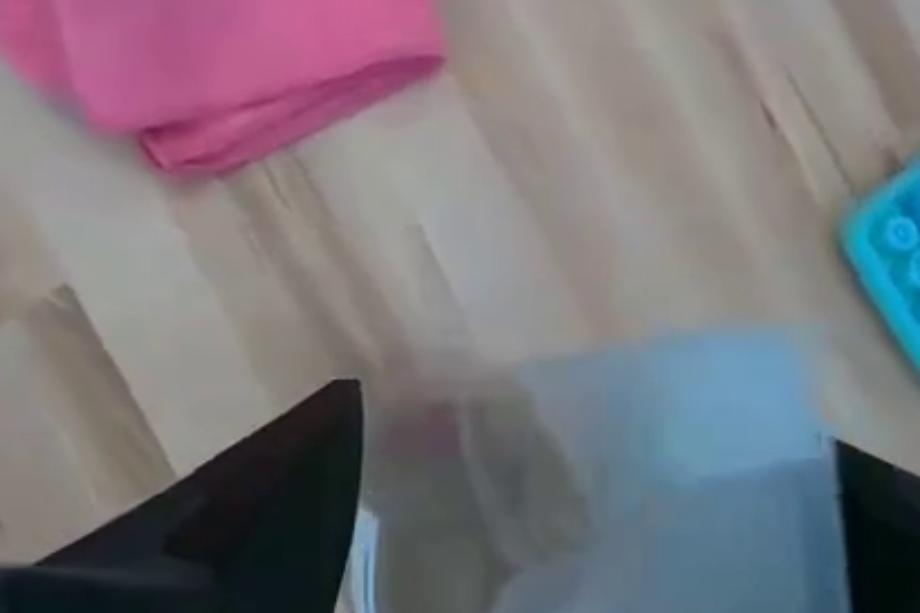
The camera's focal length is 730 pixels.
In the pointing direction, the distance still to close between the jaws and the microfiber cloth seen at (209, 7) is 19.9 centimeters.
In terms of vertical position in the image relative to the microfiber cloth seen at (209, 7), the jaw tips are further down.
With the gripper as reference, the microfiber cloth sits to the left.
